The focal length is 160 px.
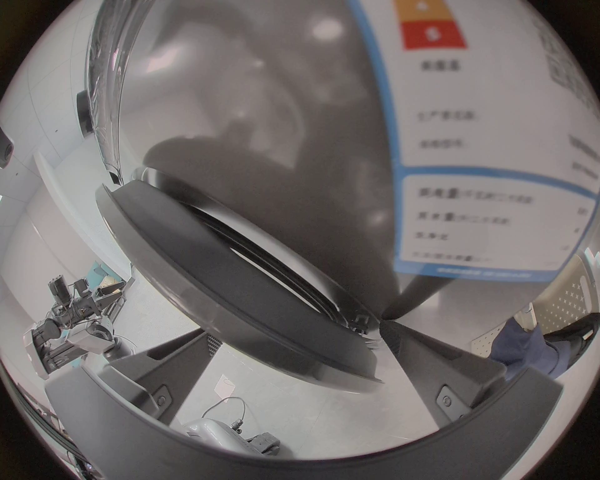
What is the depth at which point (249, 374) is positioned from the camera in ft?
1.812

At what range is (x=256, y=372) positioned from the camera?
1.817 feet

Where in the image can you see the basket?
[564, 302]

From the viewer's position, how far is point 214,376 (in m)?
0.575

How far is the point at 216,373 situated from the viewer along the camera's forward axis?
23.11 inches
